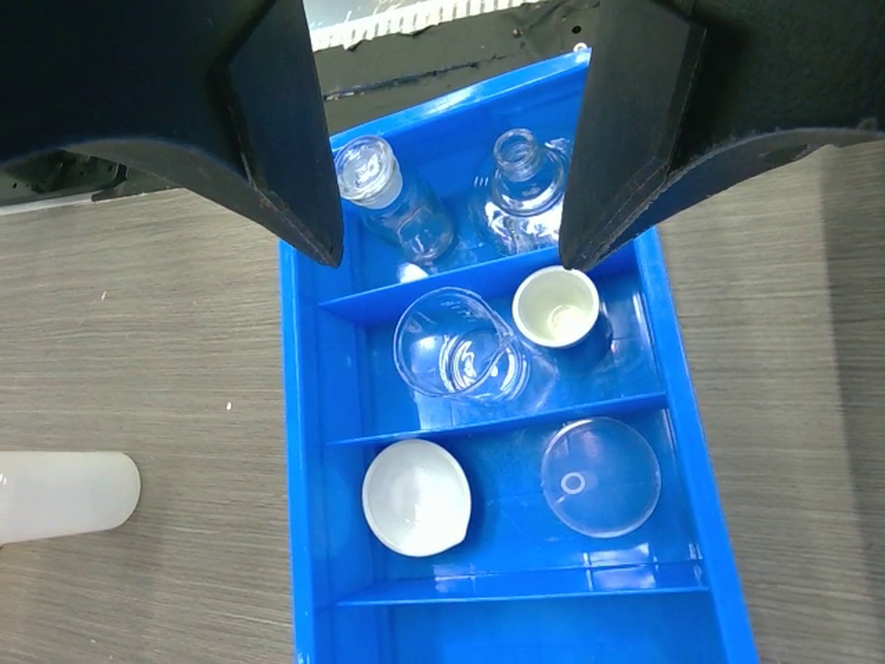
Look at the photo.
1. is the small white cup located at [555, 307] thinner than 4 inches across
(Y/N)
Y.
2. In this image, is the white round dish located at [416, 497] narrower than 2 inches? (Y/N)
N.
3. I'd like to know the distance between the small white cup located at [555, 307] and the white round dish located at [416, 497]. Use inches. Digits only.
5.3
